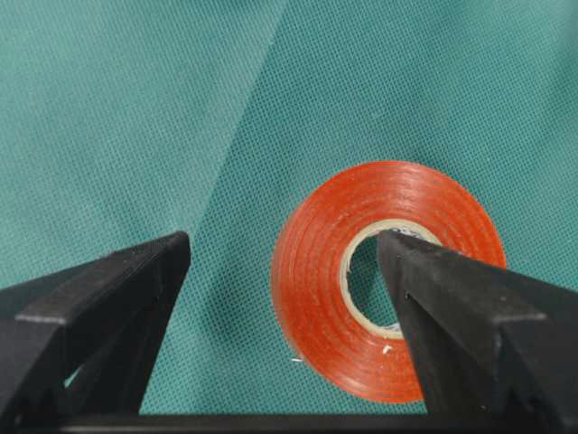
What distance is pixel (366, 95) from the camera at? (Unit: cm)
21 cm

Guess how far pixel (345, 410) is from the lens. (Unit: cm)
19 cm

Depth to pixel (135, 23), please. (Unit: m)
0.20 m

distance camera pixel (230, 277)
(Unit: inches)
8 in

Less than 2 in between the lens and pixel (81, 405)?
nope

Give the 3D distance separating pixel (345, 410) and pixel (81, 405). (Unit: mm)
100 mm

